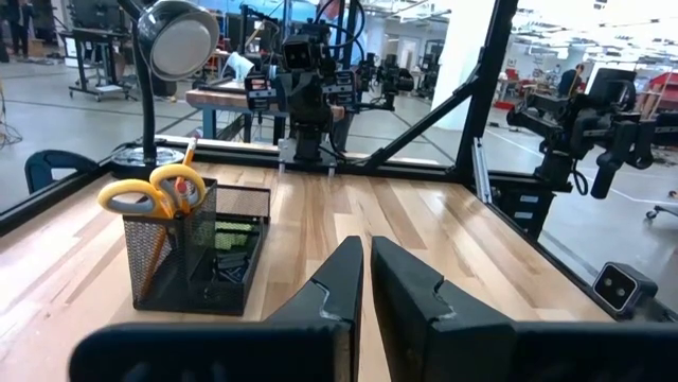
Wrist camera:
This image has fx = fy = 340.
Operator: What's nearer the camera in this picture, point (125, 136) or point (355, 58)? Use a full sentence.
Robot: In the depth comparison of point (125, 136) and point (355, 58), the closer one is point (355, 58).
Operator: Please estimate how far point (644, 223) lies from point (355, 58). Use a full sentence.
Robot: Taking depth into account, point (644, 223) and point (355, 58) are 149.6 inches apart.
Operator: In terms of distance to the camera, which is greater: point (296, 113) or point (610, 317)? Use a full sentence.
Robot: Of the two, point (296, 113) and point (610, 317), the farther is point (296, 113).
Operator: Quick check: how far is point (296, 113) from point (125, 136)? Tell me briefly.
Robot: From point (296, 113) to point (125, 136) it is 141.8 inches.
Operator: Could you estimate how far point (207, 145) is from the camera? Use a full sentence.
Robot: From the look of it, point (207, 145) is 31.9 inches from the camera.
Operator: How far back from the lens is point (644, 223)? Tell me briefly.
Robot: Point (644, 223) sits 123.6 inches from the camera.
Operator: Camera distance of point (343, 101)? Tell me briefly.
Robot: Point (343, 101) appears at a camera distance of 22.7 inches.
